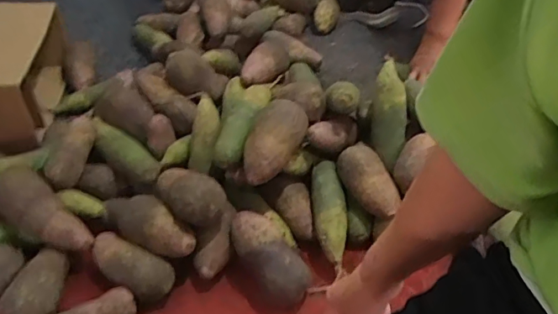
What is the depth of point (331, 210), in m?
0.775
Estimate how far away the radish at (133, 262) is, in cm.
75.3
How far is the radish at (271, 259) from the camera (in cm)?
76.3
